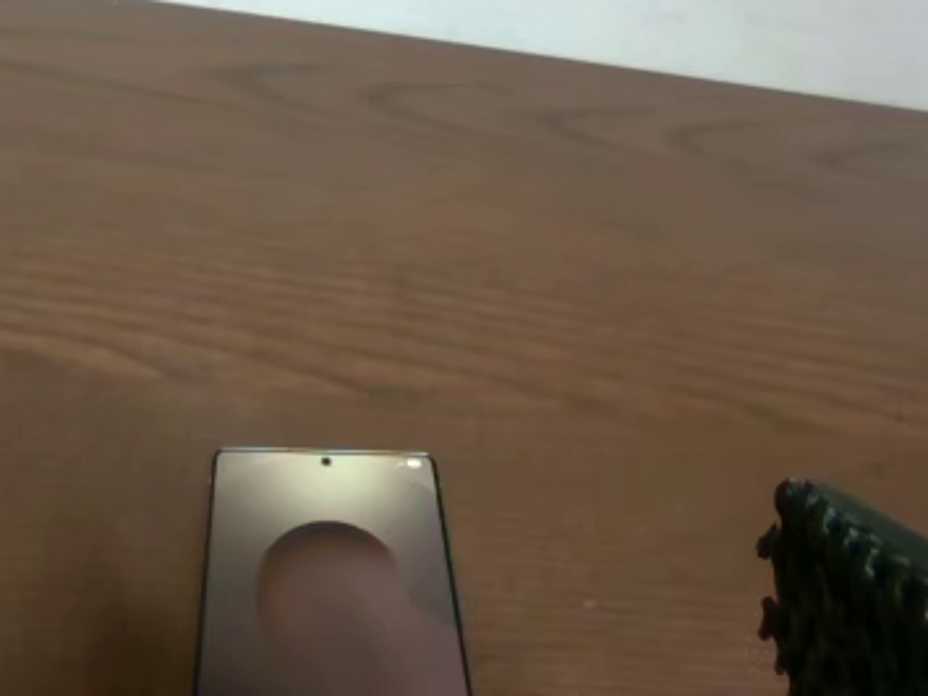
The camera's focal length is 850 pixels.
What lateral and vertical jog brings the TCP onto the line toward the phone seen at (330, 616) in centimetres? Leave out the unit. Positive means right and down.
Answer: -1.3, +14.7
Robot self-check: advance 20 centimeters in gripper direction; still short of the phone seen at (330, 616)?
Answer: No.
